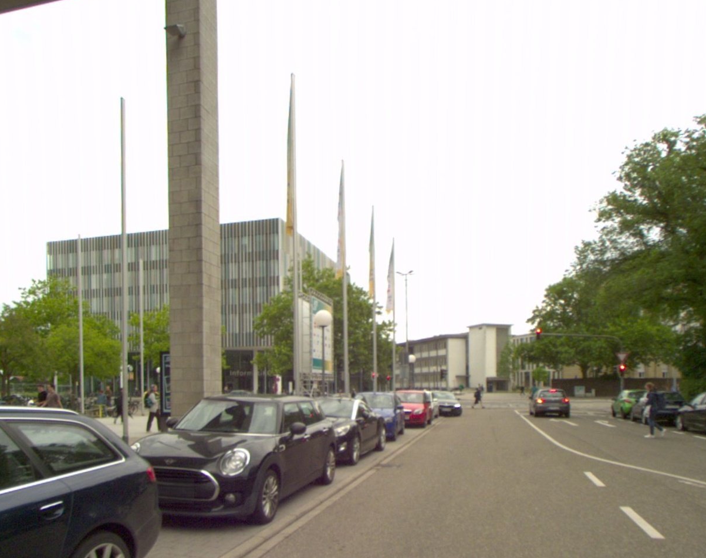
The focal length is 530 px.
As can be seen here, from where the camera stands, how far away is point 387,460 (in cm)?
1196

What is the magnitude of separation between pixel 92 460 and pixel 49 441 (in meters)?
0.40

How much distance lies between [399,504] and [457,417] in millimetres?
23589

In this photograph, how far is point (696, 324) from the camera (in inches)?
1163

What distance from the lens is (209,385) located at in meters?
8.90

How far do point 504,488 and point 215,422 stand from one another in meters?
4.83

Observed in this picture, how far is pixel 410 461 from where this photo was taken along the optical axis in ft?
39.0

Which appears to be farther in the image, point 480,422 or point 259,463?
point 480,422

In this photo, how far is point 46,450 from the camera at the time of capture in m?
3.11

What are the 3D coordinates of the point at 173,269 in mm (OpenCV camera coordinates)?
(-3042, -116, 9154)

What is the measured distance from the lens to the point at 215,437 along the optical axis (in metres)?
7.57

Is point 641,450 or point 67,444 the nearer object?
point 67,444

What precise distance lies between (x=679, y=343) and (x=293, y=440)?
27836 millimetres

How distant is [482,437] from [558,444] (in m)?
3.17

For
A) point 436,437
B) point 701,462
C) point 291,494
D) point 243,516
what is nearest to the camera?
point 243,516

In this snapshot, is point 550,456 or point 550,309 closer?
point 550,456

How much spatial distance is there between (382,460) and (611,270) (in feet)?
77.3

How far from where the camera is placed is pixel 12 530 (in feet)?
8.32

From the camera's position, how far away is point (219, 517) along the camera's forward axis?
505 centimetres

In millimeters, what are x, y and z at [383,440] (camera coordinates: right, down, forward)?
(745, 3993, 12857)

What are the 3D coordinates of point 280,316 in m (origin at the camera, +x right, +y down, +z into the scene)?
(-5.92, 3.12, 43.14)

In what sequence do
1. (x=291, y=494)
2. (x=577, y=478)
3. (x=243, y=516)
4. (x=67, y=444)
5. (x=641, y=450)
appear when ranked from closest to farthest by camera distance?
(x=67, y=444)
(x=243, y=516)
(x=291, y=494)
(x=577, y=478)
(x=641, y=450)

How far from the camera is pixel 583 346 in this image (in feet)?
211
